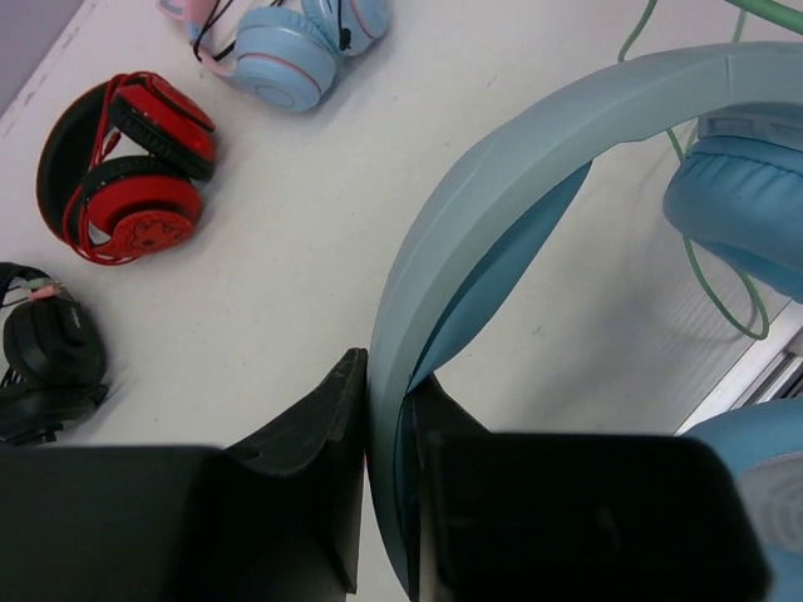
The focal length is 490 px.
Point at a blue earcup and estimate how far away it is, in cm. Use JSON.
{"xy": [285, 55], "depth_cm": 36.8}
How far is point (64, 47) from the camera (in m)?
0.52
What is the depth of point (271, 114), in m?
0.45
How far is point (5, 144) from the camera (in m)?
0.52
